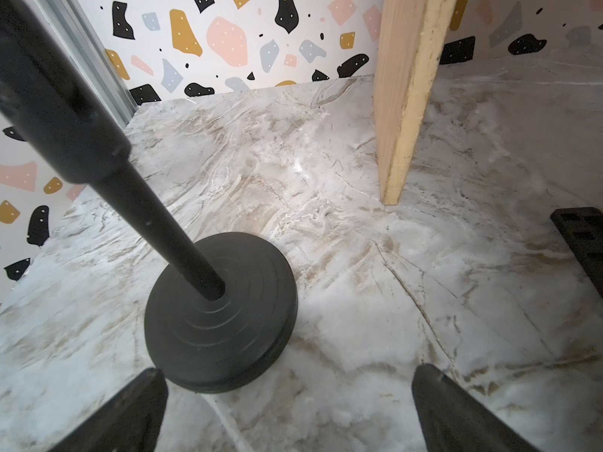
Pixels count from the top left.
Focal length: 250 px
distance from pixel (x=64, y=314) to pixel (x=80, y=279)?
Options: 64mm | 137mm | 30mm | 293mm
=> 30mm
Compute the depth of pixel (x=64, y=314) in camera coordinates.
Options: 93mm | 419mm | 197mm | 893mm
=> 197mm
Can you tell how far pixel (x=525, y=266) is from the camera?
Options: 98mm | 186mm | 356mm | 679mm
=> 186mm
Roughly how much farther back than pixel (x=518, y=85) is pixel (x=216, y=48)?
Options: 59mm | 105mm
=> 59mm
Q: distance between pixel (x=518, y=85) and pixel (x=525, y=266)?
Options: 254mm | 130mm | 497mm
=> 254mm
